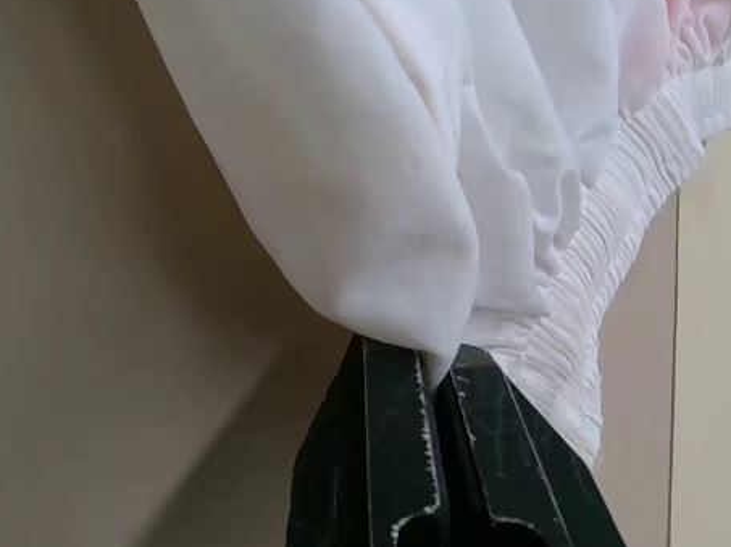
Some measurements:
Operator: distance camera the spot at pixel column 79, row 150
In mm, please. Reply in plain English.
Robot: The spot at pixel column 79, row 150 is at a depth of 79 mm.
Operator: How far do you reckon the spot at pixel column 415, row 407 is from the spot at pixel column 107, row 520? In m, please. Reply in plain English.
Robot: Straight-line distance, the spot at pixel column 415, row 407 to the spot at pixel column 107, row 520: 0.04 m.
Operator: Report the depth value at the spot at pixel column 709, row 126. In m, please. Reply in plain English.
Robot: Along the camera's viewing axis, the spot at pixel column 709, row 126 is 0.19 m out.
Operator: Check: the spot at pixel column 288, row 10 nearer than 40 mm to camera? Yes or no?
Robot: no
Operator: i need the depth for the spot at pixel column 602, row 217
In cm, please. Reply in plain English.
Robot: In camera coordinates, the spot at pixel column 602, row 217 has a depth of 14 cm.
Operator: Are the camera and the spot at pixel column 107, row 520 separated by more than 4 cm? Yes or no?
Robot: yes
